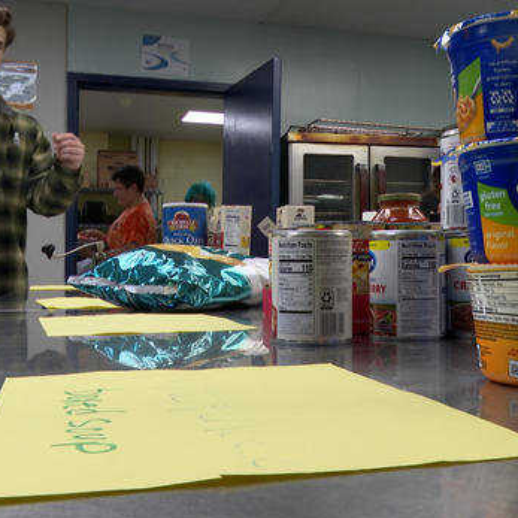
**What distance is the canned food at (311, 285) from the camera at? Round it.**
The depth is 78 cm.

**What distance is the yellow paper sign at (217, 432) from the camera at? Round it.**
The depth is 47 cm.

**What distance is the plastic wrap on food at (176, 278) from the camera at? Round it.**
The depth is 112 cm.

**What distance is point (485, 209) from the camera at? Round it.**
The depth is 61 cm.

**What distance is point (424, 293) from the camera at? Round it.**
The depth is 82 cm.

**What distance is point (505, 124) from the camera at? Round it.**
The depth is 62 cm.

